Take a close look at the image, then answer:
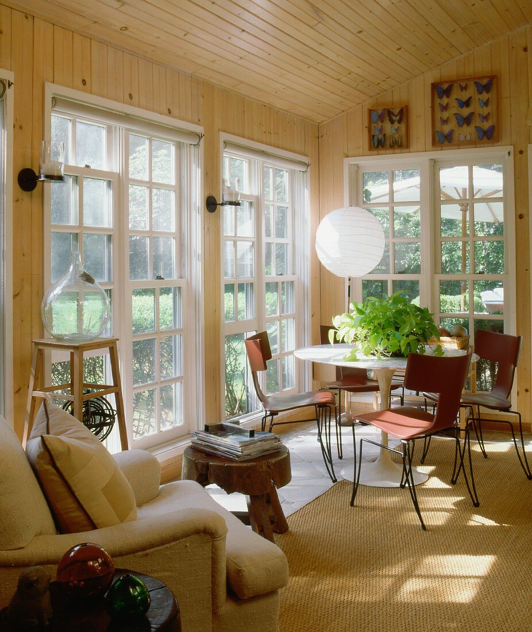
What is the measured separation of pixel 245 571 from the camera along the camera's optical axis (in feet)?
6.09

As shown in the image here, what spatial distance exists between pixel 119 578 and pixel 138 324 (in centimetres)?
267

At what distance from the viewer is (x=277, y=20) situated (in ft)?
12.8

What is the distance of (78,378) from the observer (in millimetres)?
2867

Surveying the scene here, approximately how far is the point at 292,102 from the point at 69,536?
13.9 feet

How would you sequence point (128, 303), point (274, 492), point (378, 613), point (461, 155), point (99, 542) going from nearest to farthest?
1. point (99, 542)
2. point (378, 613)
3. point (274, 492)
4. point (128, 303)
5. point (461, 155)

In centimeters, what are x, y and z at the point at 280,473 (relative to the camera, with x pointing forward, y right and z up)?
(267, 6, -67)

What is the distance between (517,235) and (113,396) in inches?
138

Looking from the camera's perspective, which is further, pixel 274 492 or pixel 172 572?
pixel 274 492

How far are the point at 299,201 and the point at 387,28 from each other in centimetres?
168

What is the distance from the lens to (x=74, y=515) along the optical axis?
1732 millimetres

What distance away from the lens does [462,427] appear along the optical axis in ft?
15.4

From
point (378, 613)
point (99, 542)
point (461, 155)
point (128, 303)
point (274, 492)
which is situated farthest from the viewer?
point (461, 155)

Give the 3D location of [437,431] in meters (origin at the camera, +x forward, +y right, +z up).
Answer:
(3.37, 0.93, -0.63)

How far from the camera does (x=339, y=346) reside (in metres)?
4.40

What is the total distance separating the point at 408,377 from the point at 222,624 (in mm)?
1829

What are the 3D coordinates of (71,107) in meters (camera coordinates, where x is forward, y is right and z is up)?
(3.31, -1.03, 1.11)

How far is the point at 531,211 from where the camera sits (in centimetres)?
507

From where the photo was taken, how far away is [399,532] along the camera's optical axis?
10.4 feet

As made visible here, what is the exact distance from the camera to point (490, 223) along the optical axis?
5309 mm

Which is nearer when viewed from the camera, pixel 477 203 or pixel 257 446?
pixel 257 446

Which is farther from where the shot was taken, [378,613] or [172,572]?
[378,613]

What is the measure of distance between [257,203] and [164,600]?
3954 mm
